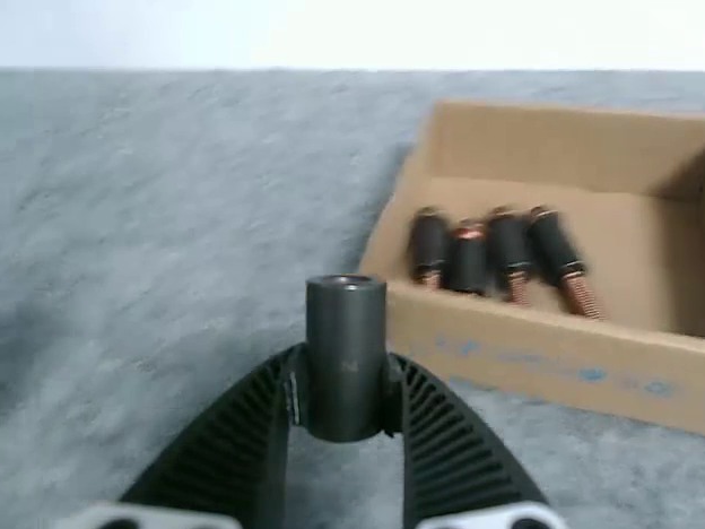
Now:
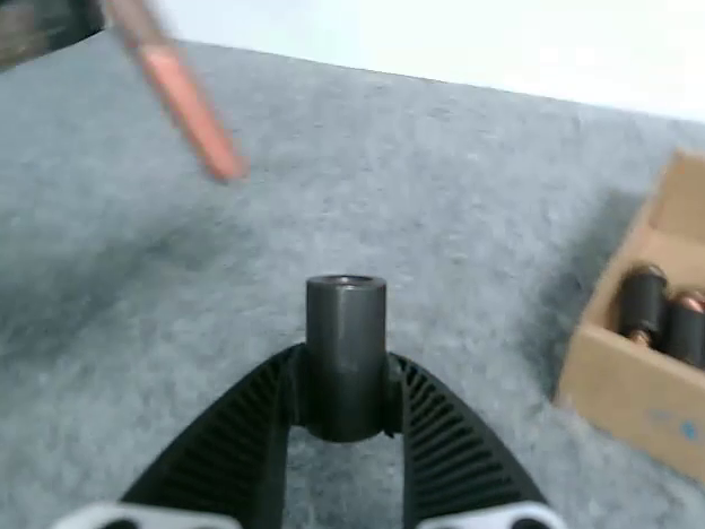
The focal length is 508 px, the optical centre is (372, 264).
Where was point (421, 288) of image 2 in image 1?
[232, 281]
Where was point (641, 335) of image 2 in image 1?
[433, 276]
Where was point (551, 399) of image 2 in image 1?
hidden
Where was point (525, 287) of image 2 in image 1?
[332, 255]
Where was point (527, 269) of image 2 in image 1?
[331, 237]
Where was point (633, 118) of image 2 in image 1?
[412, 77]
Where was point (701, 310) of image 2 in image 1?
[480, 237]
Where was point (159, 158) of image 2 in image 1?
out of view
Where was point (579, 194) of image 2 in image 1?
[371, 157]
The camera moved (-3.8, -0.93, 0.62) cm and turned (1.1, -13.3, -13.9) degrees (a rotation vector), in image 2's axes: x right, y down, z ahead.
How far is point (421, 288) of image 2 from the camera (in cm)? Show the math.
Match in image 1: (232, 281)
Lens distortion: small
With the camera's turn undone = (232, 281) rotated by (-1.1, 13.3, 13.9) degrees = (351, 271)
Parallax in x = 351 - 421 = -70 px
Pixels from centre = 351 - 372 = -21 px
Depth = (focal length * move right - pixels from centre * move ahead) / parallax = (508 * (-3.8) - (-21) * 0.62) / (-70) = (-1930.4 - (-13.02)) / (-70) = -1917.38 / (-70) = 27.4 cm
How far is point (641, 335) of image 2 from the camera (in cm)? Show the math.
Match in image 1: (433, 276)
Lens distortion: small
With the camera's turn undone = (433, 276) rotated by (-1.1, 13.3, 13.9) degrees = (551, 317)
Parallax in x = 551 - 641 = -90 px
Pixels from centre = 551 - 372 = 179 px
Depth = (focal length * move right - pixels from centre * move ahead) / parallax = (508 * (-3.8) - 179 * 0.62) / (-90) = (-1930.4 - 110.98) / (-90) = -2041.38 / (-90) = 22.7 cm
